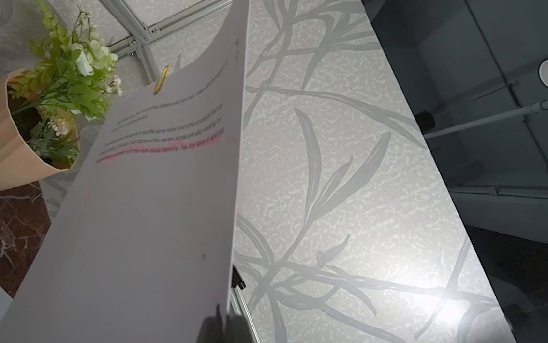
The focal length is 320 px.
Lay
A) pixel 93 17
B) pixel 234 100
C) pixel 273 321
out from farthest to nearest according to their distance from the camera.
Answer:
pixel 273 321 > pixel 93 17 > pixel 234 100

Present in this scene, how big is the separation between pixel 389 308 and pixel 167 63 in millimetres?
812

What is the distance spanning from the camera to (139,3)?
0.71 m

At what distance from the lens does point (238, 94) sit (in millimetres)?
127

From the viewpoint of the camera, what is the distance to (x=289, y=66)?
0.86 m

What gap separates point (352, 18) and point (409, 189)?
432 millimetres

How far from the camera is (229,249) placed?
4.09 inches

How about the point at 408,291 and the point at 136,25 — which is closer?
the point at 136,25

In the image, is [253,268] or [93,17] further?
[253,268]

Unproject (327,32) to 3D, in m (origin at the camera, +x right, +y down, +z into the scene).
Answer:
(0.134, -0.343, 0.864)

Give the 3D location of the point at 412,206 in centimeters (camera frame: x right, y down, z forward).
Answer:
(33.0, 7.5, 86.6)

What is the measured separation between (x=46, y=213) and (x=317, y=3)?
2.830 feet

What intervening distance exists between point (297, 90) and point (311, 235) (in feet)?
1.15

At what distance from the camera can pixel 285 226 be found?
85.6 centimetres

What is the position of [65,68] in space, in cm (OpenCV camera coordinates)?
(-37.5, -17.3, 52.6)

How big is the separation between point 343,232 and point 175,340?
788mm

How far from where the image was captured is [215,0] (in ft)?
2.72

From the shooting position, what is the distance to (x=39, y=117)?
59.8 cm

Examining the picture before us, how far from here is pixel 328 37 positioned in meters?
0.86

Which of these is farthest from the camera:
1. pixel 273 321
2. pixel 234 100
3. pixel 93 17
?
pixel 273 321

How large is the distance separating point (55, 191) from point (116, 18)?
463 mm

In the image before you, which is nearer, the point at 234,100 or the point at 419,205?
the point at 234,100

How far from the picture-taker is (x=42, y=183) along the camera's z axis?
0.77 metres
